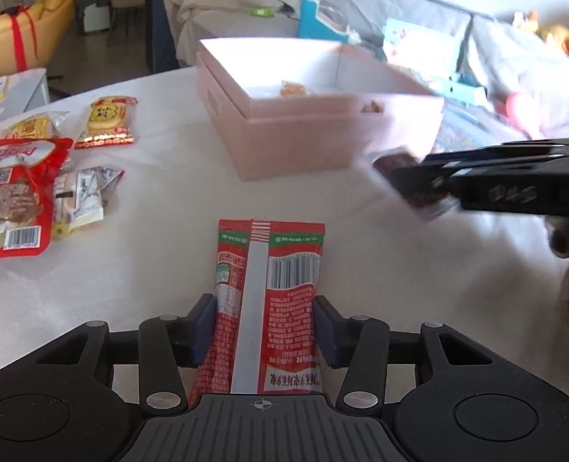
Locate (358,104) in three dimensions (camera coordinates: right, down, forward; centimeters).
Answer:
(5.9, -9.8, 24.4)

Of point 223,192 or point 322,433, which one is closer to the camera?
point 322,433

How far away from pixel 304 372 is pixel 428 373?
2.80 inches

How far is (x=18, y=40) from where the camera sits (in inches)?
40.85

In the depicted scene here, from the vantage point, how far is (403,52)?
0.94 m

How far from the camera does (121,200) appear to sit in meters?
0.22

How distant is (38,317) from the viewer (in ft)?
0.47

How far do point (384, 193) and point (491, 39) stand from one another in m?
0.93

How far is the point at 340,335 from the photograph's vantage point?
0.10 meters

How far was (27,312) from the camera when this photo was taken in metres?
0.14

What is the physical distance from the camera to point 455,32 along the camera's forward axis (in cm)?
87.4

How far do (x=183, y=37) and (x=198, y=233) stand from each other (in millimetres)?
1586

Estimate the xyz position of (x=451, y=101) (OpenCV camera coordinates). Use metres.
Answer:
(0.423, -0.318, 0.716)

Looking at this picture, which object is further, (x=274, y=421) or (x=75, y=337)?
(x=75, y=337)

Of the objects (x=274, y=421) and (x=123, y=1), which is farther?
(x=123, y=1)

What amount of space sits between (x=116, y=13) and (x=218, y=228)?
3.83 metres

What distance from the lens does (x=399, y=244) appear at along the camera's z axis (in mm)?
225
